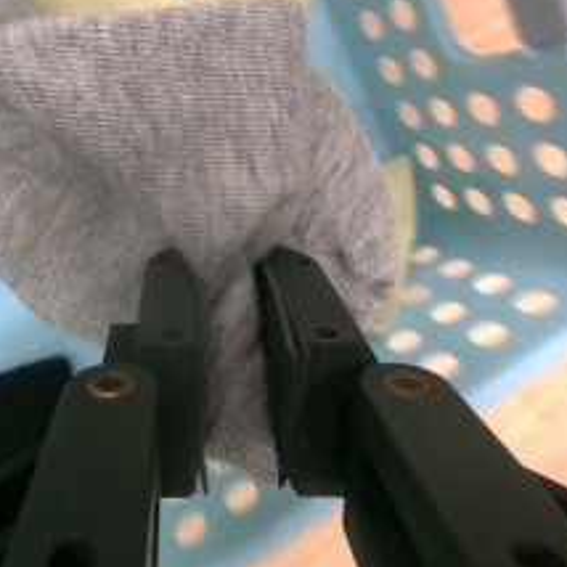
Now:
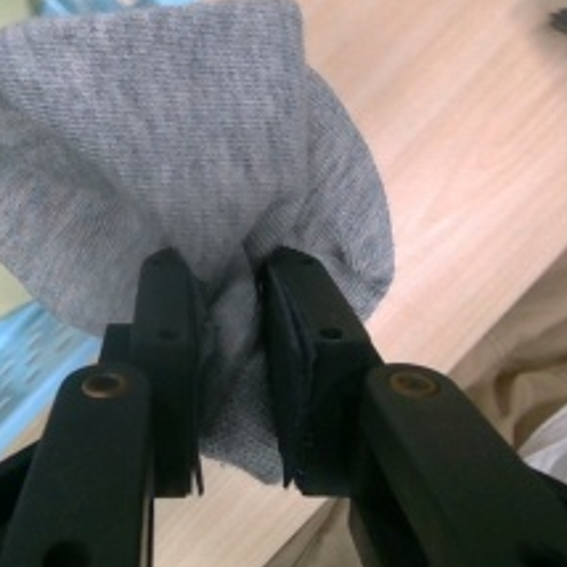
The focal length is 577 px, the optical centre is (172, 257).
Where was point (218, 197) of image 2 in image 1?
moved
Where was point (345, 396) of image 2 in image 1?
on the gripper
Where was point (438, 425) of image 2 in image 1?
on the gripper
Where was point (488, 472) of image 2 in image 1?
on the gripper
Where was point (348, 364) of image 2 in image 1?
on the gripper
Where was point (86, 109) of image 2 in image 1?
moved
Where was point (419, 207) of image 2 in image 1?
out of view
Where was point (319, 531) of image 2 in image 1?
out of view
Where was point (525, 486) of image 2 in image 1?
on the gripper
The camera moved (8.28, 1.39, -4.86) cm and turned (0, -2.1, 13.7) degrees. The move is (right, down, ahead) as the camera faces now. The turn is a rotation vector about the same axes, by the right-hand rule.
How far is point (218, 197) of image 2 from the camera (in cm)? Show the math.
Match in image 1: it moved, so can't triangulate
Depth ≈ 9.9 cm
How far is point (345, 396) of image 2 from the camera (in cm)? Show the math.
Match in image 1: it moves with the camera, so can't triangulate
Depth ≈ 7.9 cm
